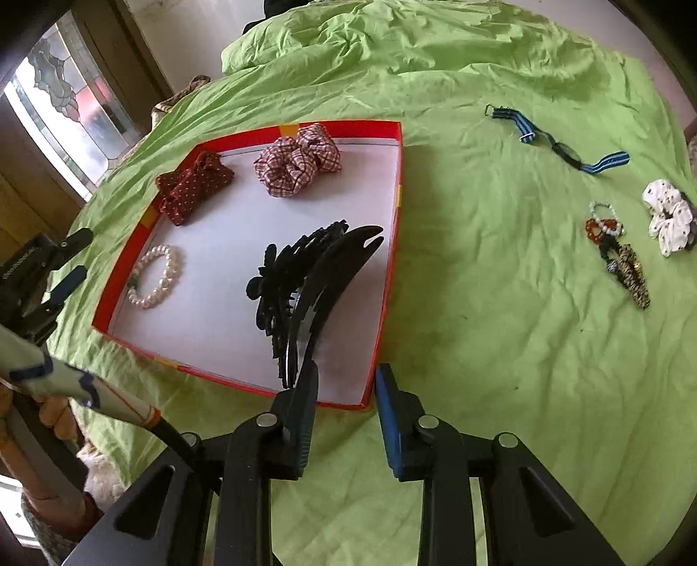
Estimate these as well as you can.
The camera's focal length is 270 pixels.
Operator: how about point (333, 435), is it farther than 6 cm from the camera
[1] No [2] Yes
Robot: 2
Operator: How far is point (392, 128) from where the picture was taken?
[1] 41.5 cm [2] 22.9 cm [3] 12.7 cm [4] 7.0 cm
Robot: 2
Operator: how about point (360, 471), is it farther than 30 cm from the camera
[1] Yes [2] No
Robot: 2
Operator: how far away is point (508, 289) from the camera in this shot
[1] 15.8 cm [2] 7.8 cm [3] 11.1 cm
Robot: 1
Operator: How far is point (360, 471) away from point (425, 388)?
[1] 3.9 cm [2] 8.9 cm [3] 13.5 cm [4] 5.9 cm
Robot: 4
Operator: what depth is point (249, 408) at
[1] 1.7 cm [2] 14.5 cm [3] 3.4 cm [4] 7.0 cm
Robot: 2
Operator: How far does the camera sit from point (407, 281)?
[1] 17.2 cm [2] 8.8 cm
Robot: 1
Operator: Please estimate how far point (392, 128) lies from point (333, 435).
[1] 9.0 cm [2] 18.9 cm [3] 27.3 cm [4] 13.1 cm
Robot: 3
